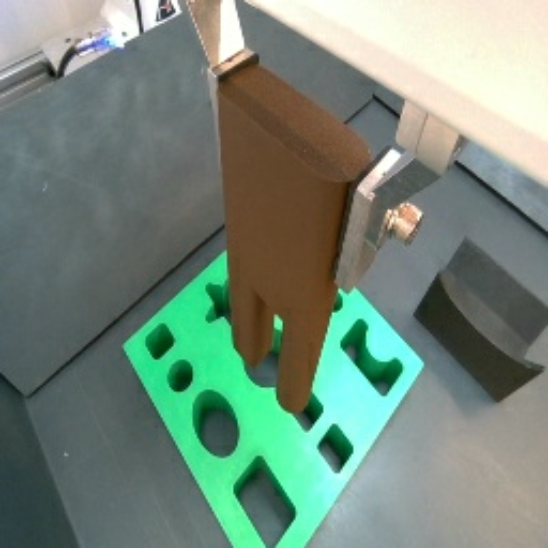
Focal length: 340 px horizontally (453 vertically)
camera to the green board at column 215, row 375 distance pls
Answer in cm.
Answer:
approximately 35.3 centimeters
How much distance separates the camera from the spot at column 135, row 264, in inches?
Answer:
approximately 17.2 inches
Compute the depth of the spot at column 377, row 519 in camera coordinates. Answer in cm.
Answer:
approximately 34.4 centimeters
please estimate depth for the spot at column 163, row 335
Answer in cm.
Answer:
approximately 39.0 centimeters
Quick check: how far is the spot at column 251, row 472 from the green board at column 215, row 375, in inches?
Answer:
approximately 3.2 inches
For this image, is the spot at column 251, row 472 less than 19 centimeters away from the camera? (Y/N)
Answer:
N
